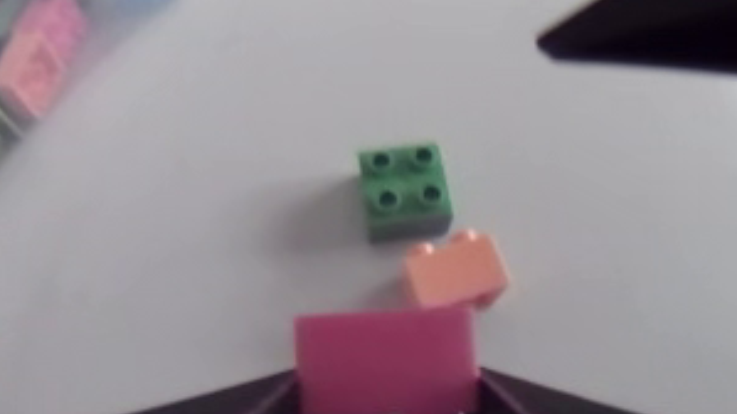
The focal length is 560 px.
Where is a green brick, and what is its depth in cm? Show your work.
Pixel: (407, 190)
Opposite edges: (363, 199), (448, 187)
Apparent span = sqrt((448 - 363)^2 + (199 - 187)^2) = 86 px
Physical span ≈ 3.2 cm
Depth = focal length * physical span / apparent span = 560 * 3.2 / 86 = 20.8 cm
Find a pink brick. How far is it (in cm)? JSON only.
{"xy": [388, 370], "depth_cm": 9.4}
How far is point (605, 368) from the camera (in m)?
0.202
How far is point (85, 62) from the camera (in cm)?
24.1
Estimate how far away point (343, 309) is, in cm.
20.9
